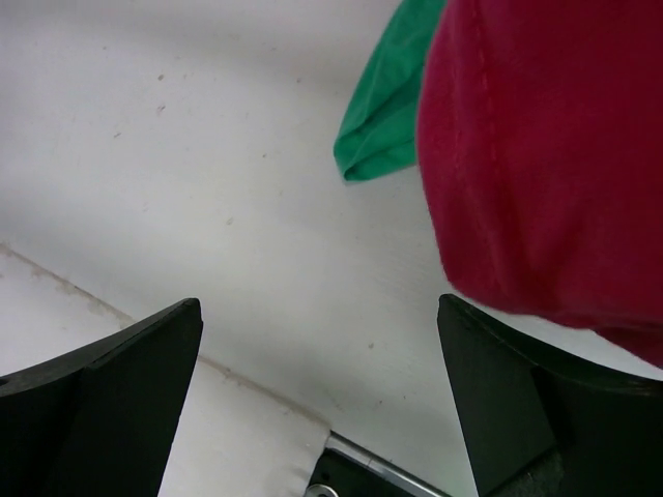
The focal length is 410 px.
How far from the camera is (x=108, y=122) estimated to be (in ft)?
1.207

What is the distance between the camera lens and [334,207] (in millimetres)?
308

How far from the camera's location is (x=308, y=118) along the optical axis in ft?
1.026

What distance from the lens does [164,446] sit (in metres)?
0.115

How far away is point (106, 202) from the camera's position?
0.370m

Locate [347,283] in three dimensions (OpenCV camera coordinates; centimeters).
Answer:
(1.0, 2.4, 30.5)

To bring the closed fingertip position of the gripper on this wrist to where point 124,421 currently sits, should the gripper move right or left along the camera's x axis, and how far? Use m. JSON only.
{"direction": "left", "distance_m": 0.044}

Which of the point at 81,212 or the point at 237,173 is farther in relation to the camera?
the point at 81,212

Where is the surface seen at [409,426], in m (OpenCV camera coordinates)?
(0.055, 0.126, 0.293)

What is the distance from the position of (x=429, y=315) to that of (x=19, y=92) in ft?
1.452

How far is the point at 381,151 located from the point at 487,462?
219mm

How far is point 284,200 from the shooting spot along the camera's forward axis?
319 millimetres

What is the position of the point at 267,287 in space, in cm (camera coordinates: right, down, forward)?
(-5.2, 2.8, 32.4)

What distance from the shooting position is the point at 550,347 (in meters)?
0.090

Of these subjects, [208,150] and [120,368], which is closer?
[120,368]

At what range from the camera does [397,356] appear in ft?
0.970

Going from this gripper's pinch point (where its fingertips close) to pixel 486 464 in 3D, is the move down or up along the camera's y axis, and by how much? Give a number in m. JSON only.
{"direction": "down", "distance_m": 0.035}

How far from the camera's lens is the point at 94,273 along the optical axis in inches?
14.73

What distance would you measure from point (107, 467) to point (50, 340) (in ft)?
1.228

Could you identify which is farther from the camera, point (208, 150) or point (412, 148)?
point (208, 150)

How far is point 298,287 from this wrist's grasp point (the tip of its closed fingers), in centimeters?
16.9

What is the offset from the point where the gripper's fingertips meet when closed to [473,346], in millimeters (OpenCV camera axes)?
(43, 6, -39)

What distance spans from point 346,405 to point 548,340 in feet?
0.489

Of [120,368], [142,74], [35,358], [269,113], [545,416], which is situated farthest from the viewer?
[35,358]

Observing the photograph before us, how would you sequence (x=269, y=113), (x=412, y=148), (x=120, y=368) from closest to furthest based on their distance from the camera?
(x=120, y=368) < (x=412, y=148) < (x=269, y=113)

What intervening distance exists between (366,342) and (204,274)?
0.145 metres

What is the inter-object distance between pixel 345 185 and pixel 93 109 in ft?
0.831
